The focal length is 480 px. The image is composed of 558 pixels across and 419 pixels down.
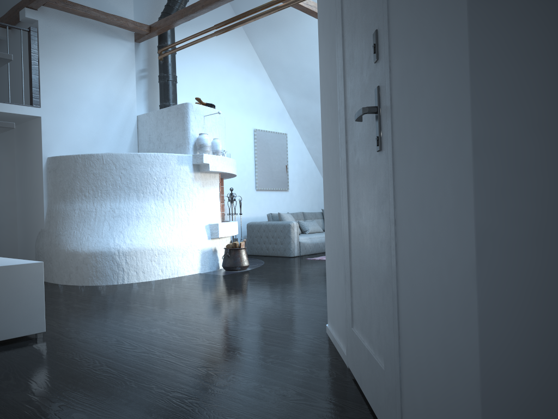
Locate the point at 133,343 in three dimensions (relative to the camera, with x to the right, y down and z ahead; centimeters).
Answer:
(-91, 83, 300)

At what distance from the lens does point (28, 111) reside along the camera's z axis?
6.13 m

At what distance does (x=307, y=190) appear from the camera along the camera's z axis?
10653 millimetres

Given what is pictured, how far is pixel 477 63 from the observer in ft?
3.01

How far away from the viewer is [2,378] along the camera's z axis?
243 centimetres

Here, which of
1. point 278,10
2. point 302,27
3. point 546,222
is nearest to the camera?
point 546,222

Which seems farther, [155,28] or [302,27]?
[302,27]

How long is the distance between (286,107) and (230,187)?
236cm

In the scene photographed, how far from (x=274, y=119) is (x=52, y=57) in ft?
15.0

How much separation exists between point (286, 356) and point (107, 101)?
550 cm

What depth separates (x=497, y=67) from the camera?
2.93ft

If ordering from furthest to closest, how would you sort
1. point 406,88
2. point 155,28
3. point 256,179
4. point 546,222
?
point 256,179 → point 155,28 → point 406,88 → point 546,222

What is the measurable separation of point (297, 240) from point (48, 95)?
4380mm

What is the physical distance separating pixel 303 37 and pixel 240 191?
304 centimetres

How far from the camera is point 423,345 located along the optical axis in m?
1.25

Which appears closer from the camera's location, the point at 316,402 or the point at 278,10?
the point at 316,402

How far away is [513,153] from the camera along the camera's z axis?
0.88 meters

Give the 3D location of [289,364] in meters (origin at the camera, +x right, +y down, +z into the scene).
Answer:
(0.05, 0.80, 2.50)

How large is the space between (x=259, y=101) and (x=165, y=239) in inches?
175

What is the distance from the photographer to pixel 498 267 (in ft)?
2.95

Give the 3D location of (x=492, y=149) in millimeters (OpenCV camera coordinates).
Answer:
(399, -111, 902)

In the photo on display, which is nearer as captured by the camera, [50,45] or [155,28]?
[50,45]

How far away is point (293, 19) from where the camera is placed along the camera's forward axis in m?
8.59
